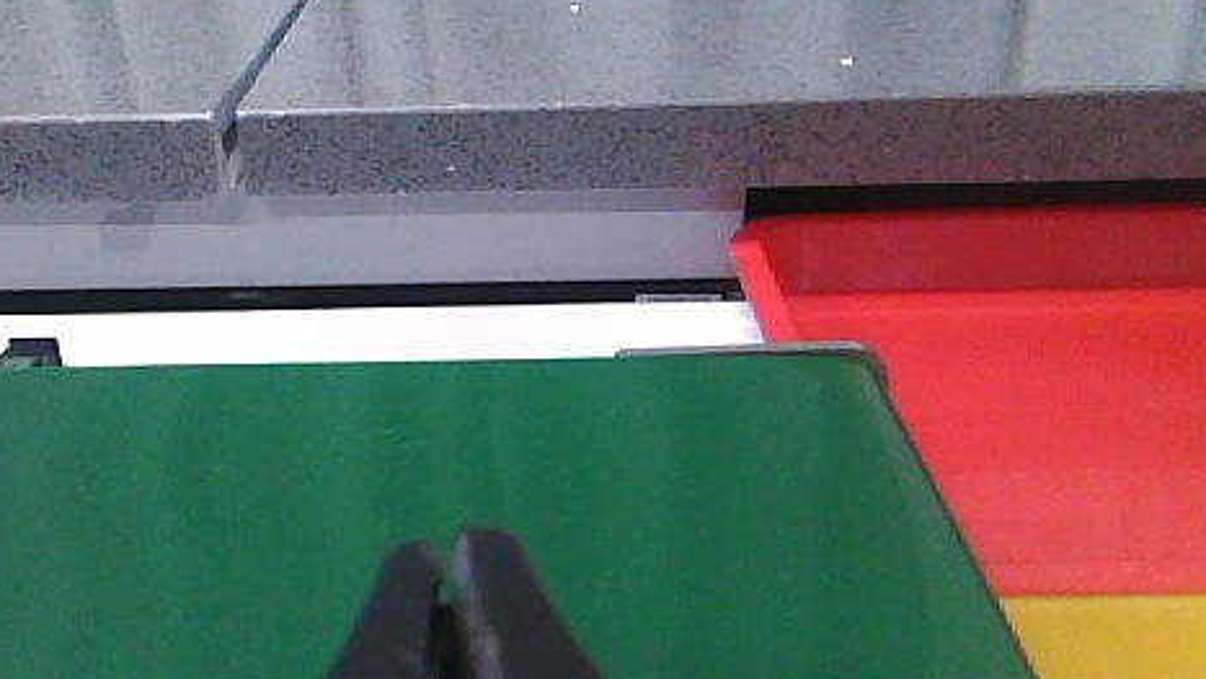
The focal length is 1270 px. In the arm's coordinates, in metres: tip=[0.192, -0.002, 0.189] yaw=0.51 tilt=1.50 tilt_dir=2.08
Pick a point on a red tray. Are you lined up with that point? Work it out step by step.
Red tray: at (1031, 380)
Where the gripper would land if lowered vertically: below the picture
Error right in the picture ≈ 0.211 m
Error up in the picture ≈ 0.340 m
Picture right, in the arm's axes = (cos(yaw), sin(yaw)) = (cos(0.51), sin(0.51)) = (0.873, 0.488)
Picture up, in the arm's axes = (-sin(yaw), cos(yaw)) = (-0.488, 0.873)
Move = error right × picture right + error up × picture up = 0.211 × (0.873, 0.488) + 0.340 × (-0.488, 0.873) = (0.018, 0.400) m
Target = tip + move = (0.192, -0.002) + (0.018, 0.400) = (0.210, 0.398) m
Length of the move = √(0.018² + 0.400²) = 0.400 m
Lined up (within 0.02 m)? 0.400 ≥ 0.02, so no
